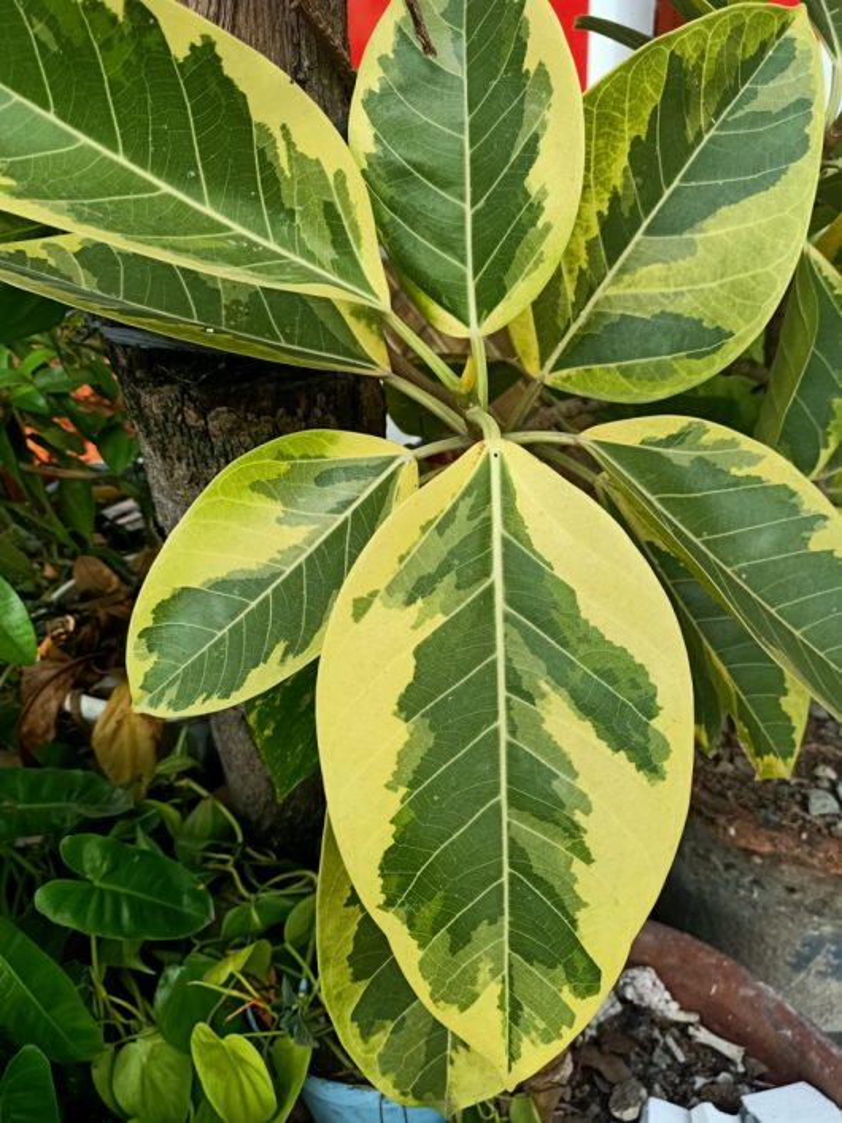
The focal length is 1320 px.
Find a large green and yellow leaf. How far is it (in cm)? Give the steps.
Position in the image: (507, 750)
Edges: (498, 440), (517, 1079)
Size in pixels = √((517 - 498)² + (1079 - 440)²) = 639 px
Actual size ≈ 16.1 cm
Depth = focal length · actual size / size in pixels = 1320 · 16.1 / 639 = 33.3 cm
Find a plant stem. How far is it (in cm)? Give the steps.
Position in the image: (424, 351)
Edges: (388, 313), (459, 389)
Size in pixels = √((459 - 388)² + (389 - 313)²) = 104 px
Actual size ≈ 3.0 cm
Depth = focal length · actual size / size in pixels = 1320 · 3.0 / 104 = 38.1 cm
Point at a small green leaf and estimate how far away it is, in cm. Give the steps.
Position in the image: (124, 893)
Edges: (43, 885), (212, 909)
Size in pixels = √((212 - 43)² + (909 - 885)²) = 171 px
Actual size ≈ 6.5 cm
Depth = focal length · actual size / size in pixels = 1320 · 6.5 / 171 = 50.2 cm
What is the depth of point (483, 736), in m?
0.334
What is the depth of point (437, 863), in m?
0.332
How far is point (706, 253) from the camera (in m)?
0.355
